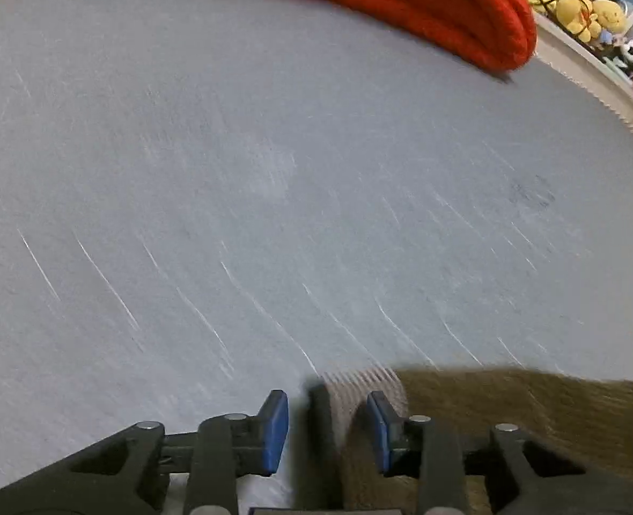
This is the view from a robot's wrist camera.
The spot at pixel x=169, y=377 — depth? 20.0 centimeters
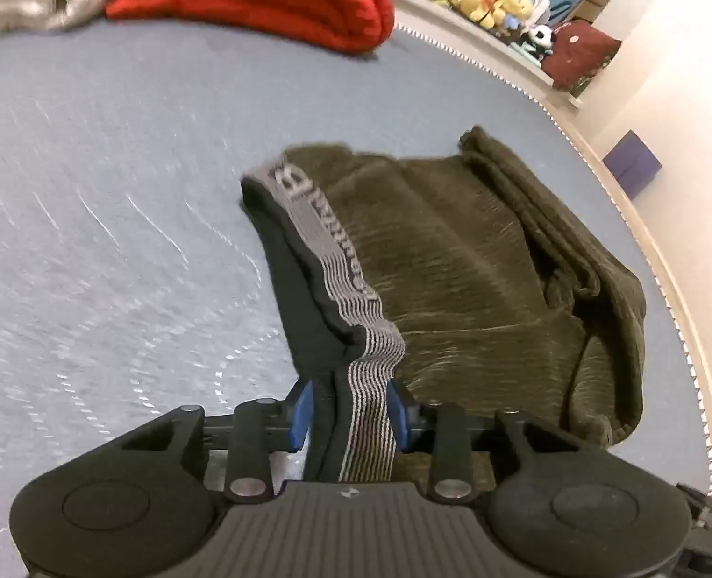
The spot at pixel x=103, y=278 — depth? 21.4 centimeters
